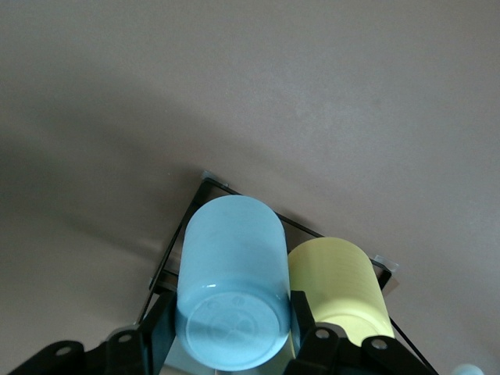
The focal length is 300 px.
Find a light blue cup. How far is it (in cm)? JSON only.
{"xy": [233, 288], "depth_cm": 13.4}
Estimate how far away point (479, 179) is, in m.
0.325
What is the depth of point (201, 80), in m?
0.274
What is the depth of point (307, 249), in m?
0.219
